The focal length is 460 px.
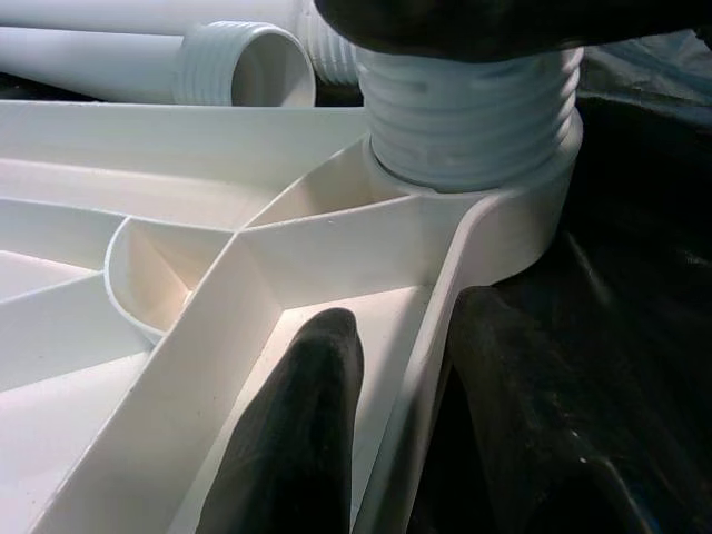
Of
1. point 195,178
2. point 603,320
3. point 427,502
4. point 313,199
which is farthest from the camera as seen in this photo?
point 195,178

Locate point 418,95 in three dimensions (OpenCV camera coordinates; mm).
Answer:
(12, -38, 98)

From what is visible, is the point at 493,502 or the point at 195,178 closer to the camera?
the point at 493,502

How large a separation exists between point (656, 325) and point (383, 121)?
0.083 metres

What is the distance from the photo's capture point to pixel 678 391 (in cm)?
9.8

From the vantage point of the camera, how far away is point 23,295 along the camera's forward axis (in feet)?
0.419

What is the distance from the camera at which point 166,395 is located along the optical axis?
10.8 cm

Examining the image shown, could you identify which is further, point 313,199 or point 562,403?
point 313,199

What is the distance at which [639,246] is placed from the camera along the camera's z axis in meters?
0.125

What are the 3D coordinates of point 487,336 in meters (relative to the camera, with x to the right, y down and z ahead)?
(0.022, 0.012, 0.078)

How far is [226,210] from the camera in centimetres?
19.2

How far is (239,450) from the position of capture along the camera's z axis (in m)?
0.061

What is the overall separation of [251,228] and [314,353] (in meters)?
0.064

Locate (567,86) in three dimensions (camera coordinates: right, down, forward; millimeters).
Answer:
(46, -41, 100)

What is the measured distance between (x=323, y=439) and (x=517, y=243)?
82 mm

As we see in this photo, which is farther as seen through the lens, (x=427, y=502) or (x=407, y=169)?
(x=407, y=169)

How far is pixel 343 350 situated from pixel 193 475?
0.065 metres

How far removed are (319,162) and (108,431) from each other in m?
0.114

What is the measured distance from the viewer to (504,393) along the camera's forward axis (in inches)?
2.61

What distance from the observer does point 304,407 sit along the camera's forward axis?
0.064 metres

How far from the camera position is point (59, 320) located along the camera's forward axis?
0.437 feet

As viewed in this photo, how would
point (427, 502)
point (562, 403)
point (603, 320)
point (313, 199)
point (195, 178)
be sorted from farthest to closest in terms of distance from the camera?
point (195, 178) > point (313, 199) > point (603, 320) > point (427, 502) > point (562, 403)

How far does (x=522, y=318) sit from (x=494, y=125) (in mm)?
45
